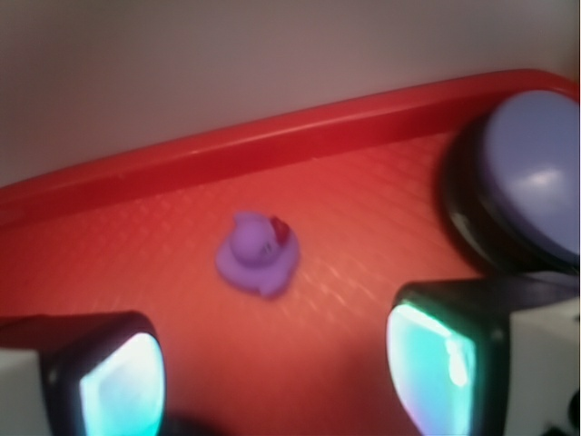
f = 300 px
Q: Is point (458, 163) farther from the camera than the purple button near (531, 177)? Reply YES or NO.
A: YES.
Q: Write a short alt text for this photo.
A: A robot gripper above a red tray holding a small purple toy duck.
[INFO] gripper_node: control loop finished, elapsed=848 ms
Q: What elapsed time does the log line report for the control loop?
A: The log reports an elapsed time of 848 ms.
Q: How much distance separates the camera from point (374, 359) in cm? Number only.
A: 12.1
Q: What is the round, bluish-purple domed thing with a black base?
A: It looks like a large push button.
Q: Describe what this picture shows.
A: A small purple toy duck sits on a red tray near a domed bluish-purple button with a black base, with two gripper fingers with glowing, blue-green pads at the bottom of the view.
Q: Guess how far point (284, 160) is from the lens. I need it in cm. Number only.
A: 15.7
